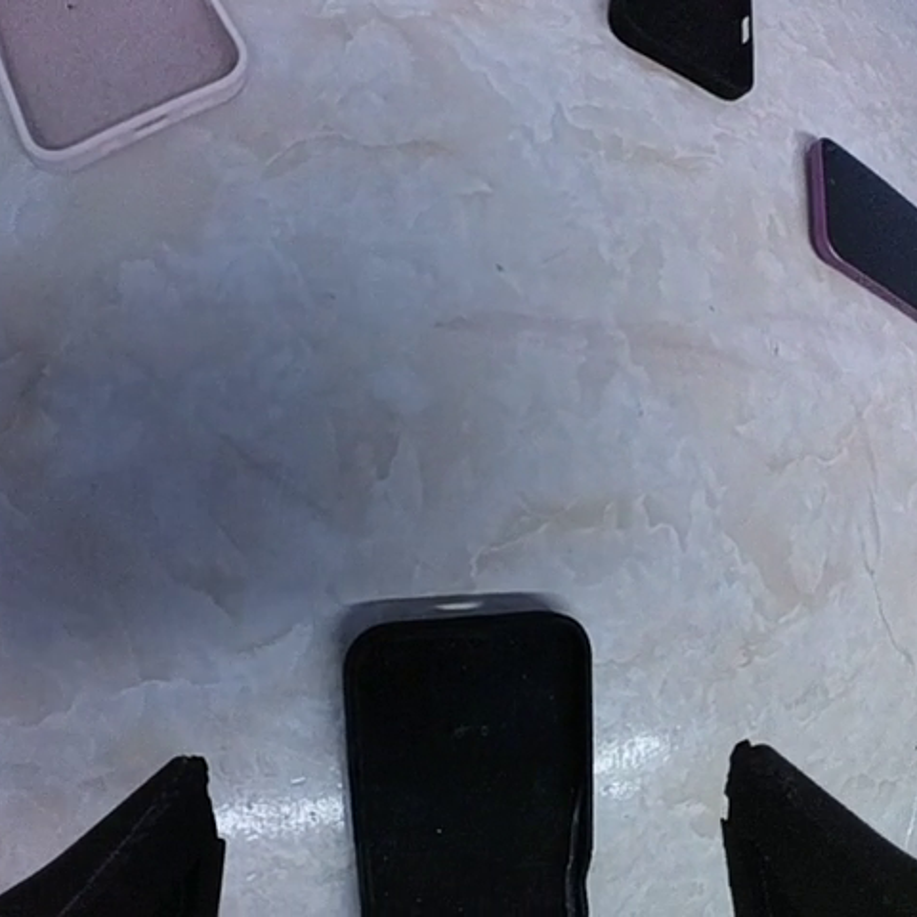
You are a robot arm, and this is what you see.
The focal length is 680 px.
**Question:** Is the purple phone case @ (818, 230) to the gripper's left or to its right?
**Answer:** right

**Question:** Which way in the onboard image, up or down, gets the tool pointing at the purple phone case @ (818, 230)?
**Answer:** up

**Question:** Would the gripper still be short of the purple phone case @ (818, 230) after advancing 4 inches in the direction it points? Return a boolean.
**Answer:** True

